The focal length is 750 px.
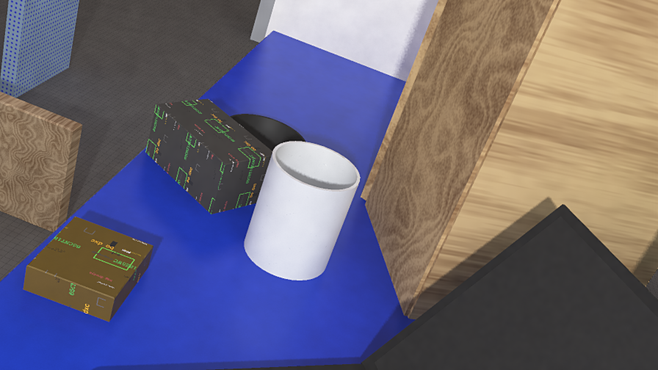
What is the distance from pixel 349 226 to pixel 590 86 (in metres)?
0.33

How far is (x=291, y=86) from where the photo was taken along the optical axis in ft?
3.78

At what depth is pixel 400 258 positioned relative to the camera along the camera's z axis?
78.7cm

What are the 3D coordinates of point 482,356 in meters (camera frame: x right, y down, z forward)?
(0.121, 0.135, 0.593)

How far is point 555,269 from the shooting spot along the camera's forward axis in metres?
0.60

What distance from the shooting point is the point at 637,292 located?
550 mm

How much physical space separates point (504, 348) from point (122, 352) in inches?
11.85

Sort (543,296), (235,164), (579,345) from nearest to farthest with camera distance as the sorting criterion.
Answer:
(579,345)
(543,296)
(235,164)

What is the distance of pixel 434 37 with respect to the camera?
2.646 ft

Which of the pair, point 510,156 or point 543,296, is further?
point 510,156

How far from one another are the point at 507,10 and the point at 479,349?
0.29 metres

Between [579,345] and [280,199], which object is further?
[280,199]

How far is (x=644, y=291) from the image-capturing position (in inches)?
21.55

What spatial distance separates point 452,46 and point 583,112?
162 mm

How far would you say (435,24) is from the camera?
81.1 cm

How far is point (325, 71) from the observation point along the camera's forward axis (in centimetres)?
125.3

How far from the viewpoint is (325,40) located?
1.33 metres

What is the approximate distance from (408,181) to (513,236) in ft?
0.45

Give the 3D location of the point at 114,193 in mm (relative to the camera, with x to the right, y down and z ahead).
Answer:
(-220, 9, 776)

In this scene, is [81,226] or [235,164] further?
[235,164]

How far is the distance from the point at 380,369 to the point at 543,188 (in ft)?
0.73

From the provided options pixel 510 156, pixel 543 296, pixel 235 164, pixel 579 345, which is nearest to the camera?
pixel 579 345

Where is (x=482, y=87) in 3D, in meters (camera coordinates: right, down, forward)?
(0.139, -0.088, 0.682)
